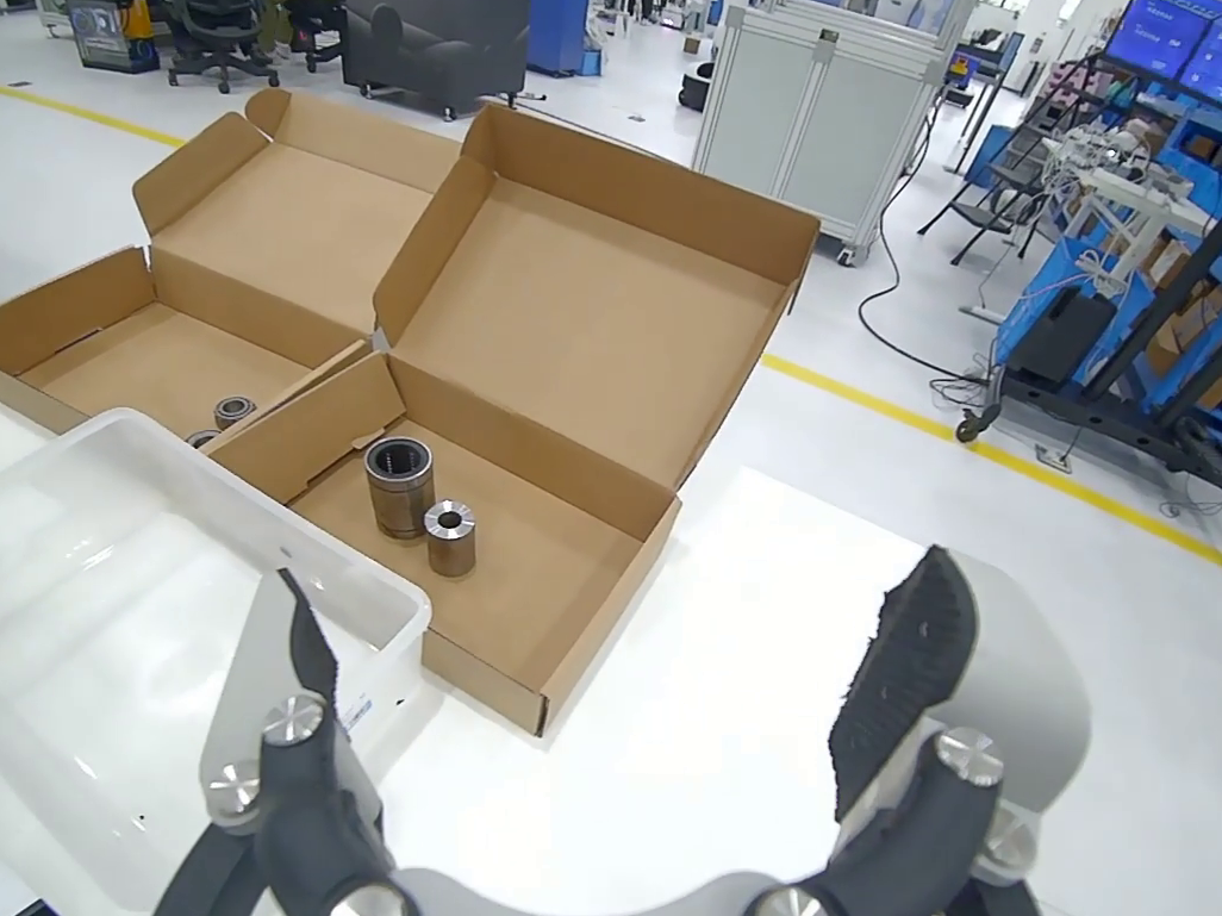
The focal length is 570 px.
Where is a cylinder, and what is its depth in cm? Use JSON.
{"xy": [401, 473], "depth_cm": 45.7}
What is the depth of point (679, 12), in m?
4.940
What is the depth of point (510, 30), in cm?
271.1
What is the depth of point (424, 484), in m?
0.440
